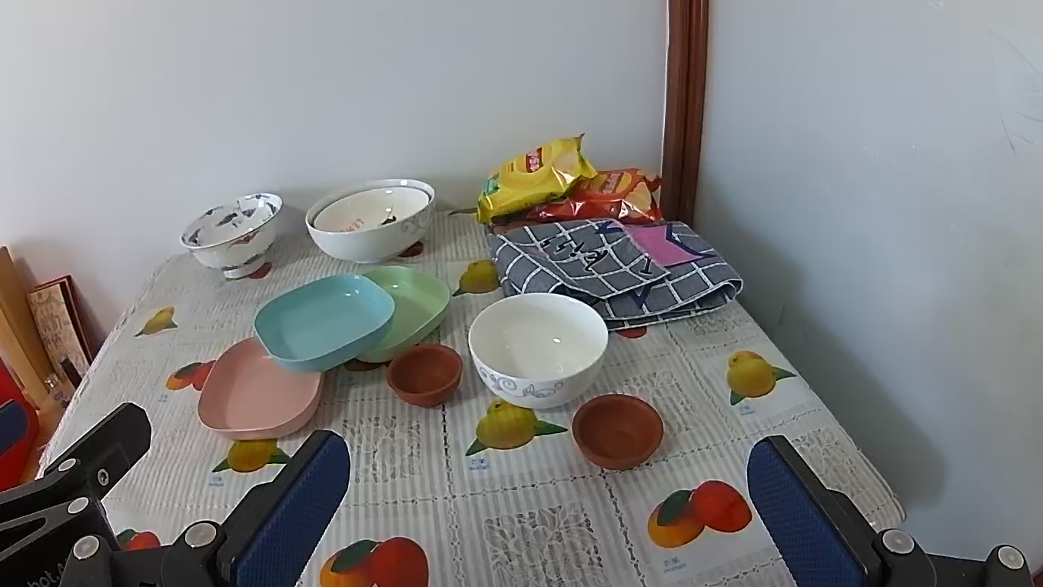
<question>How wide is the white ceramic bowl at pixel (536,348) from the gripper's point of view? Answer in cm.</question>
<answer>Just about 11.8 cm.</answer>
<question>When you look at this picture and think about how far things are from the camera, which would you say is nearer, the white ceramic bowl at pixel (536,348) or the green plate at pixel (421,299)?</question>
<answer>I'd say the white ceramic bowl.</answer>
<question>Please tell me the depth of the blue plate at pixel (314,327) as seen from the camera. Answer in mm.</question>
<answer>Close to 462 mm.</answer>
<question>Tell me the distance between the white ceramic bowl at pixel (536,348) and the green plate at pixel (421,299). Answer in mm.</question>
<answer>Roughly 176 mm.</answer>
